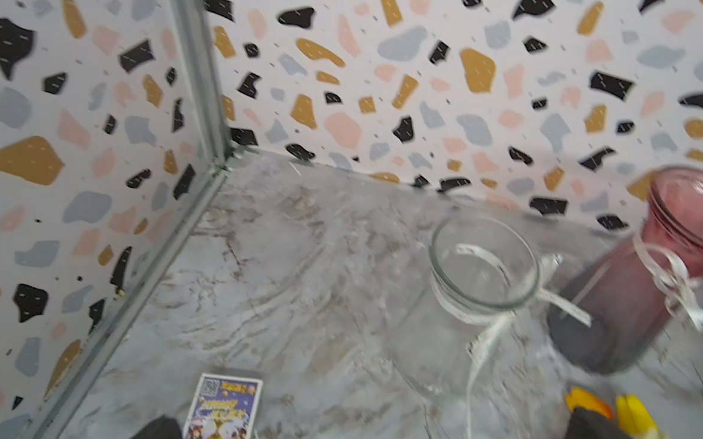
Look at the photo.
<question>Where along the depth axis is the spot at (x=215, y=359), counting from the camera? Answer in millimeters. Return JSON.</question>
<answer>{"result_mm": 435}</answer>
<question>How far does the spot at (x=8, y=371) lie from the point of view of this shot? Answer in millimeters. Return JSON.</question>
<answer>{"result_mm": 415}</answer>
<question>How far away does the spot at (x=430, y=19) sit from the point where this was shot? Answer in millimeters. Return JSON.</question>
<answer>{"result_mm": 439}</answer>
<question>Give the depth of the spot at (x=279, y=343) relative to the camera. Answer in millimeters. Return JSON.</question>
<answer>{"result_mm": 450}</answer>
